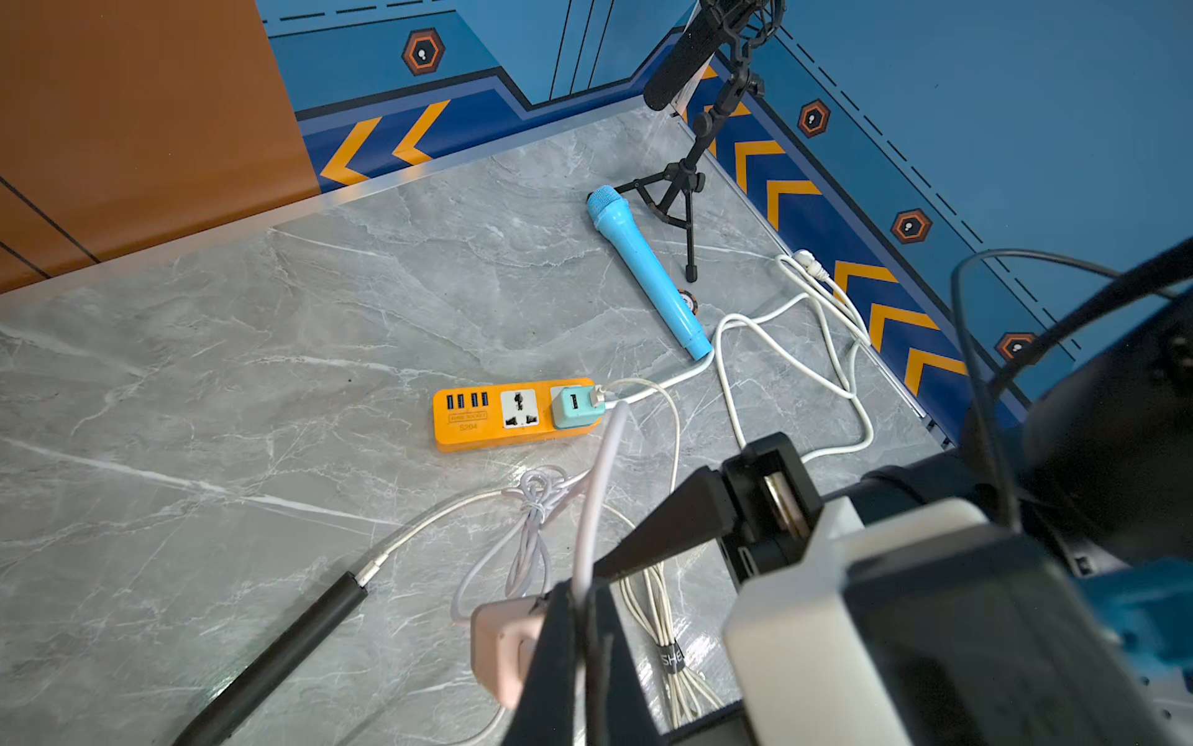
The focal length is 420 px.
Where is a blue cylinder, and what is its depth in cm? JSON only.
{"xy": [611, 213], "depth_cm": 51.3}
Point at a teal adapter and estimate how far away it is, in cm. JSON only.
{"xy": [573, 410], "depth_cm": 36.7}
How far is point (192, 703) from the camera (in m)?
0.290
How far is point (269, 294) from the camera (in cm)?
40.3
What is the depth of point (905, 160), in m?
0.543
